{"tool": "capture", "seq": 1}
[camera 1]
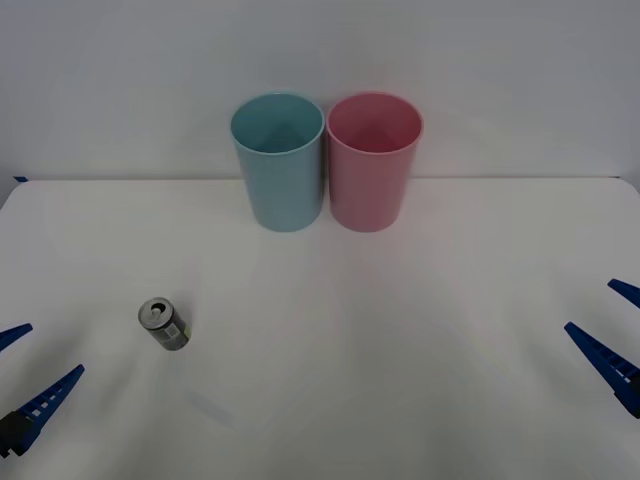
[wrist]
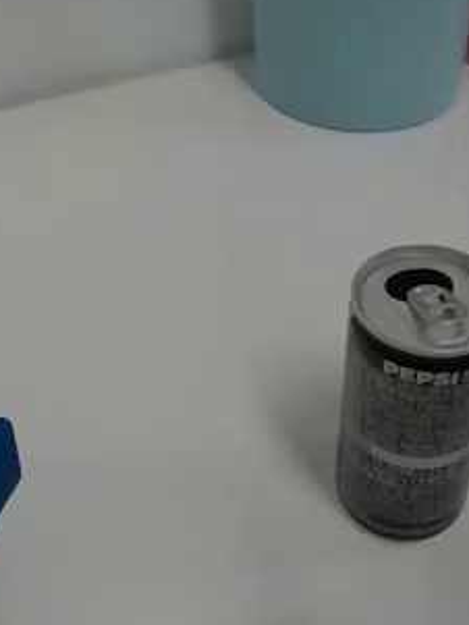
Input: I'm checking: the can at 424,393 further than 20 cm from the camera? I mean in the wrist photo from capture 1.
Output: yes
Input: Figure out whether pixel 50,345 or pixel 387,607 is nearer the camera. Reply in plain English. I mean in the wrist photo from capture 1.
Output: Comparing pixel 387,607 and pixel 50,345, the smaller distance from the camera belongs to pixel 387,607.
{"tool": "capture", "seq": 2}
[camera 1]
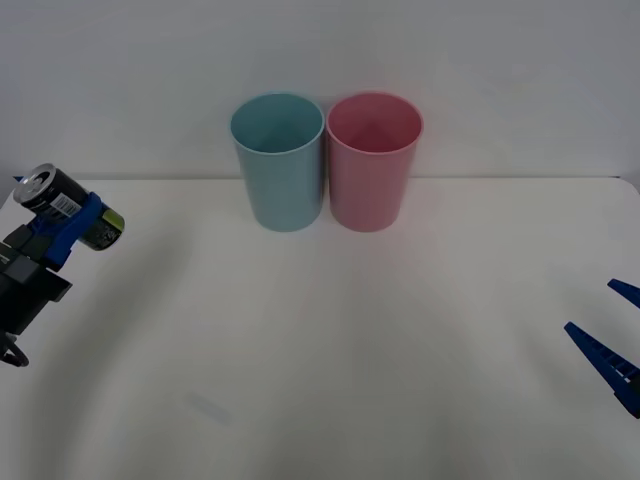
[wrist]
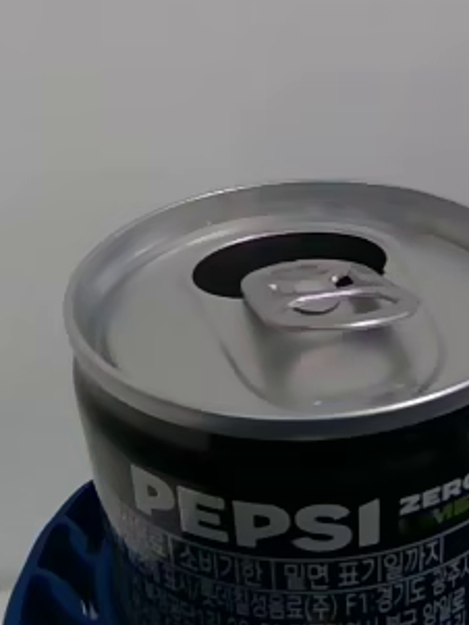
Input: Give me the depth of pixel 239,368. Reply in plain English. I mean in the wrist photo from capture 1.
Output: Pixel 239,368 is at a depth of 38.4 cm.
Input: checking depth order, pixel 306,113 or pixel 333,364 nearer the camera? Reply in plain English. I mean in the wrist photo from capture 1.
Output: Of the two, pixel 306,113 and pixel 333,364, the one nearest the camera is pixel 333,364.
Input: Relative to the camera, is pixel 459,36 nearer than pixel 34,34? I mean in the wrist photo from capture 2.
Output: no
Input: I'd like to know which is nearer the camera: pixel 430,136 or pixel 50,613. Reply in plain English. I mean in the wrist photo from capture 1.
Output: In the comparison between pixel 430,136 and pixel 50,613, the closer to the camera is pixel 50,613.
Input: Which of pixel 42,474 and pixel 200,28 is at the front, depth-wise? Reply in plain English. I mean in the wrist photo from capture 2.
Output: Of pixel 42,474 and pixel 200,28, nearest the camera position is pixel 200,28.
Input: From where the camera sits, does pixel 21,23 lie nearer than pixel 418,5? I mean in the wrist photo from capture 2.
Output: yes
